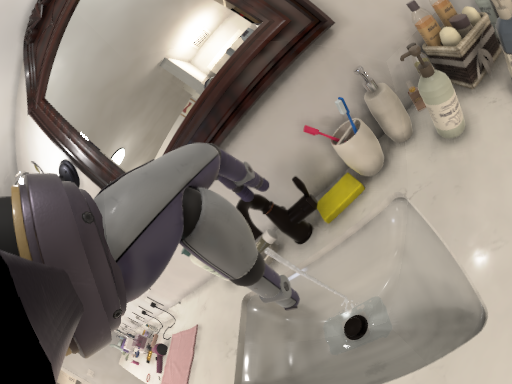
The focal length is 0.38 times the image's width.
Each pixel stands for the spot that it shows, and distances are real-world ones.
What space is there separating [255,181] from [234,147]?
0.266 meters

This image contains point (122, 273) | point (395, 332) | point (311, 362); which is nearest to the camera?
point (122, 273)

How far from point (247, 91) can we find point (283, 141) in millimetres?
141

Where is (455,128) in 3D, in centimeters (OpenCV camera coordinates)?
(34.2, -10.9, 19.0)

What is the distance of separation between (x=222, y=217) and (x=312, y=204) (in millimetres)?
324

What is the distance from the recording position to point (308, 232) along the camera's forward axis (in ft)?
1.378

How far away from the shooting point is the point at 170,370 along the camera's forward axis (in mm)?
452

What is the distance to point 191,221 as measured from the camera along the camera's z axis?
0.256 feet

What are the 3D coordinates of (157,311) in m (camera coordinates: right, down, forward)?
(-0.662, 0.803, 1.007)

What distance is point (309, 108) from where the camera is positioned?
381 millimetres

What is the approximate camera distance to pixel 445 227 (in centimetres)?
17.2

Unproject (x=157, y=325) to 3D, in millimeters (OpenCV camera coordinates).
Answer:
(-799, 1083, 1162)

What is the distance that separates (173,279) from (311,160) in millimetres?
746

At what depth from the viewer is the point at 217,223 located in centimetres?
8.2

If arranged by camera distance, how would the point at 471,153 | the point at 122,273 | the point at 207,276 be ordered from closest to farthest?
the point at 122,273
the point at 471,153
the point at 207,276

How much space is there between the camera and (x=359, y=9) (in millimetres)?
243

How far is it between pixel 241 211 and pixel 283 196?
0.208 m

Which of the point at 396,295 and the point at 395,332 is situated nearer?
the point at 395,332

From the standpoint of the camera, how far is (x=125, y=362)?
1.281m

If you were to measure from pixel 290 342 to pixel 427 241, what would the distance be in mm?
385

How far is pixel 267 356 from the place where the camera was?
0.345 m

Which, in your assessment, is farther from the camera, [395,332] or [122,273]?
[395,332]

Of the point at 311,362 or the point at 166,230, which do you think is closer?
the point at 166,230
